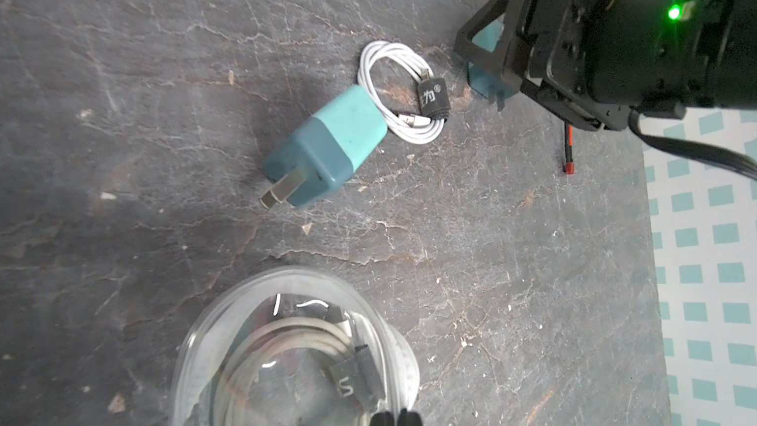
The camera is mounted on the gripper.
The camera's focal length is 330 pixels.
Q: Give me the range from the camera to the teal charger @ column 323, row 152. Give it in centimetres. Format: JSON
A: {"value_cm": 13.1}
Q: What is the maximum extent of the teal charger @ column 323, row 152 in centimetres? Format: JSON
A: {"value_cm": 6.5}
